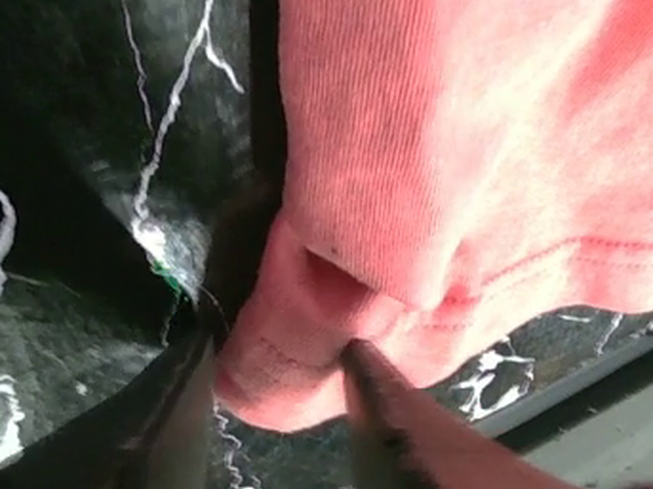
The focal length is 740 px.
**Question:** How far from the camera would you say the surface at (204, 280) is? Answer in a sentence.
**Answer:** The camera is 14.3 centimetres from the surface at (204, 280).

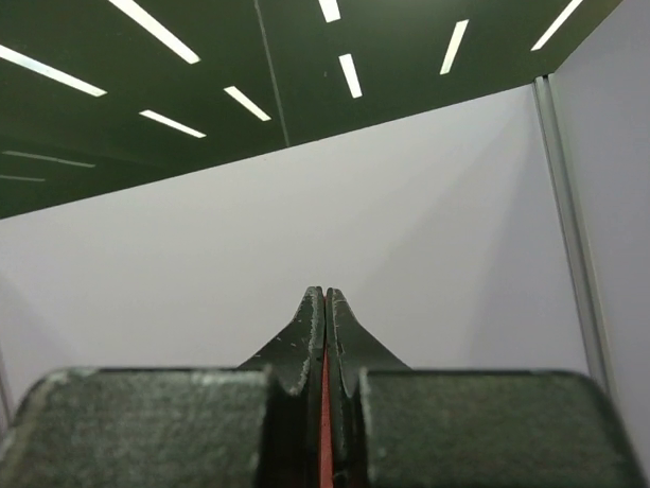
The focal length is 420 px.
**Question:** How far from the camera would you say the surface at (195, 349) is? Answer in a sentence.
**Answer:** The camera is 83.8 centimetres from the surface at (195, 349).

